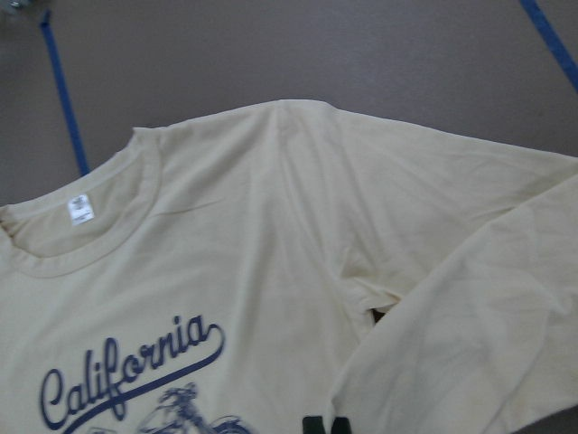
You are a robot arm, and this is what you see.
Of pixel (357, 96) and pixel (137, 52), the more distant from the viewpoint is pixel (137, 52).
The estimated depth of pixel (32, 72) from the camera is 420 mm.
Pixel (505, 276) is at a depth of 262 mm.
